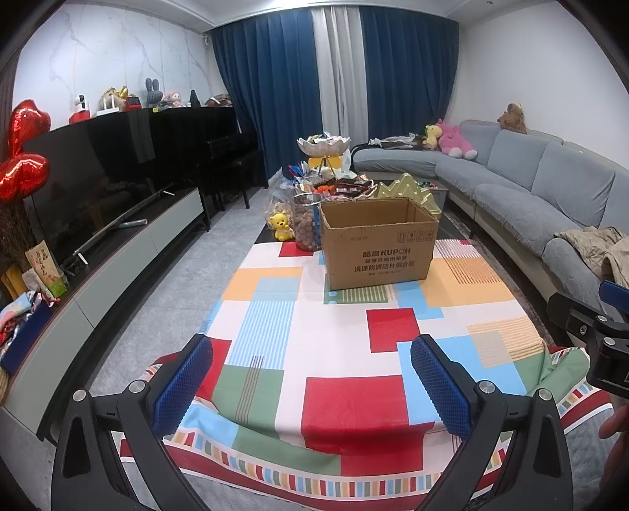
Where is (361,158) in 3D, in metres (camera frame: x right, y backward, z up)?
(0.445, -2.000, 0.977)

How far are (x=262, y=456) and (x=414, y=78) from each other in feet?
10.89

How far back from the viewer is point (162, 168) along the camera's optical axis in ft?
5.16

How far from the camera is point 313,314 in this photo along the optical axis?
470mm

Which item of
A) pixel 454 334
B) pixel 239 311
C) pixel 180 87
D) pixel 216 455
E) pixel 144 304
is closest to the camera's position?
pixel 216 455

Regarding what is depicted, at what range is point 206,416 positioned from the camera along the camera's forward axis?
9.68 inches

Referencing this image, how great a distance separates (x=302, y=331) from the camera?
43.5cm

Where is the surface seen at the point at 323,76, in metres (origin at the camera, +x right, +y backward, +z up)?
(0.131, -2.107, 2.156)

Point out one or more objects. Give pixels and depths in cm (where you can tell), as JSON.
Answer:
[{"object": "white bowl", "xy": [322, 145], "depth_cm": 73.6}, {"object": "long TV", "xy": [102, 176]}, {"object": "bench", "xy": [392, 302], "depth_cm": 47.6}, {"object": "small yellow bear", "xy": [283, 226], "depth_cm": 71.6}, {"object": "bright cloth", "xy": [338, 400], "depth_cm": 31.5}]

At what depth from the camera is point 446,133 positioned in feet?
6.89

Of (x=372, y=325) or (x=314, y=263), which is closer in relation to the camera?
(x=372, y=325)

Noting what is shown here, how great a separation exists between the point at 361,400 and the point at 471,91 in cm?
343.8

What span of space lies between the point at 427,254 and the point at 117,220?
166.4 centimetres

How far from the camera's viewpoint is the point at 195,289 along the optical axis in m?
1.25

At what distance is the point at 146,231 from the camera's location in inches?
45.09

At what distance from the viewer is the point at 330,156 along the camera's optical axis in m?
0.78

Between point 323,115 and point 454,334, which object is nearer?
point 454,334

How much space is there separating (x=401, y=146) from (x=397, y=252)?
6.819ft
